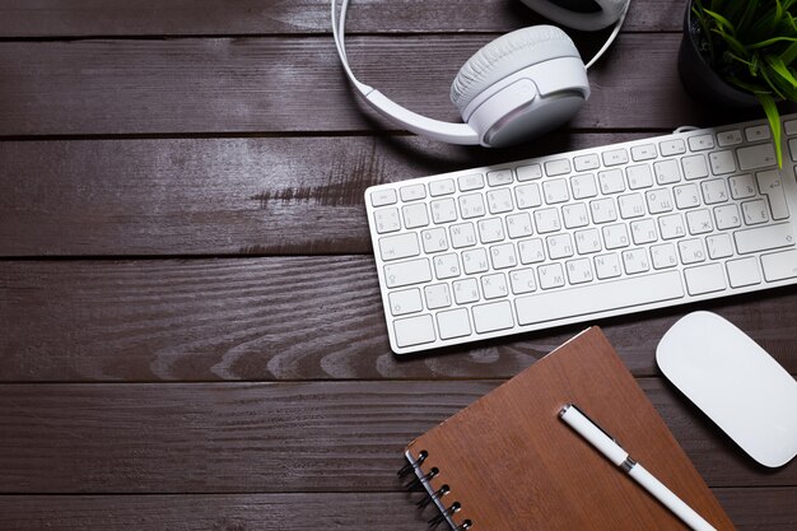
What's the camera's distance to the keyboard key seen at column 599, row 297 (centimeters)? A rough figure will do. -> About 78 cm.
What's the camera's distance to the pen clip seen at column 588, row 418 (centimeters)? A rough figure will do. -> About 77 cm.
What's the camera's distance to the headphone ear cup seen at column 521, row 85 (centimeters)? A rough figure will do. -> About 75 cm.
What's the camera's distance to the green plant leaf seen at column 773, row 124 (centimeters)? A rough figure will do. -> About 74 cm.
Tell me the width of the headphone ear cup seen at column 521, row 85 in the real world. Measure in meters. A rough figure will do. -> About 0.08 m.
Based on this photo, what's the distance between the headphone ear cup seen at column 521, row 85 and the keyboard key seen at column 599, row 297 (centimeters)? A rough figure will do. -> About 14 cm.
